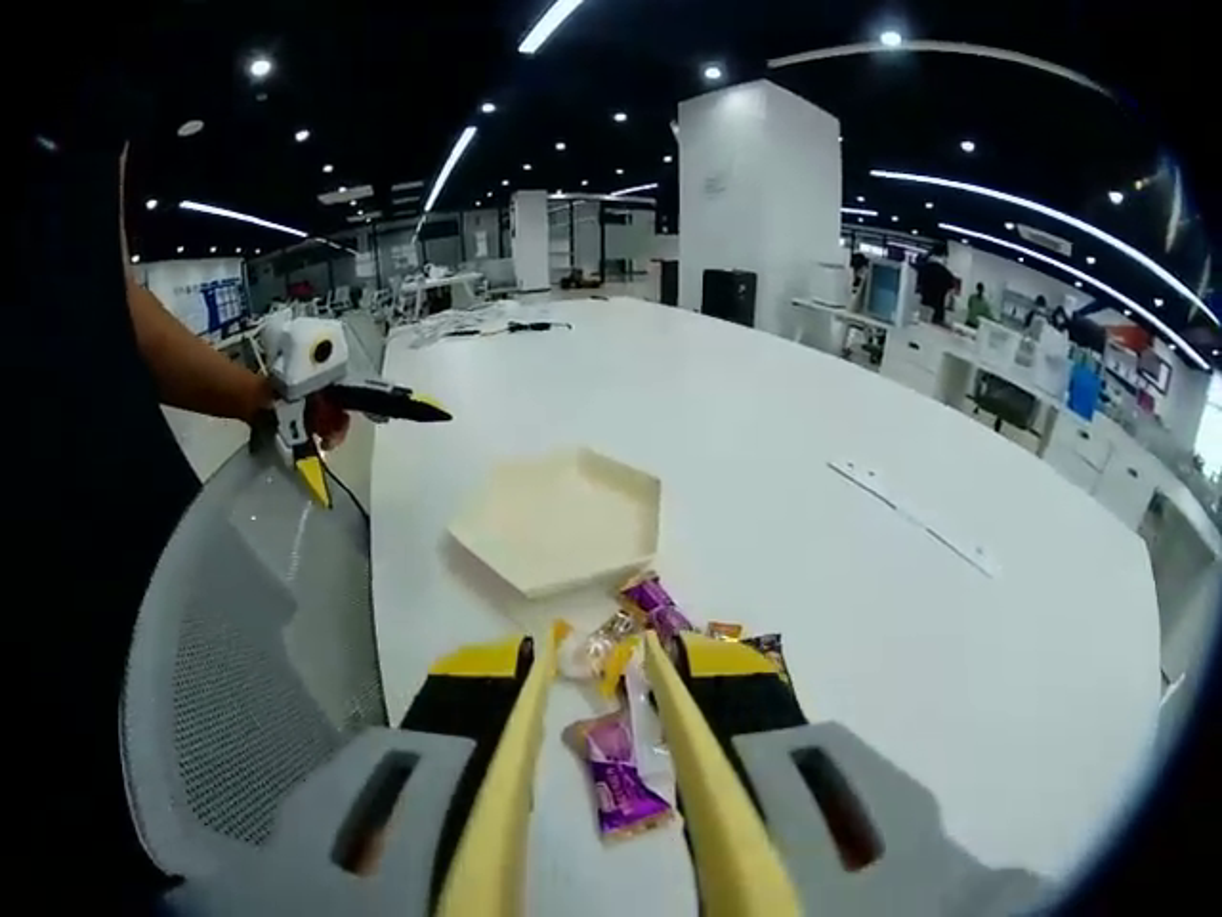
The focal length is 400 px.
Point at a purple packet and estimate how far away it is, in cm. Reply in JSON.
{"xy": [631, 807], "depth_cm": 16.6}
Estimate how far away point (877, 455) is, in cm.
53.1
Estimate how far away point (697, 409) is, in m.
0.67
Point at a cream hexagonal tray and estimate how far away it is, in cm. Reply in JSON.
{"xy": [558, 520], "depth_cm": 41.3}
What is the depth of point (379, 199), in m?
4.51
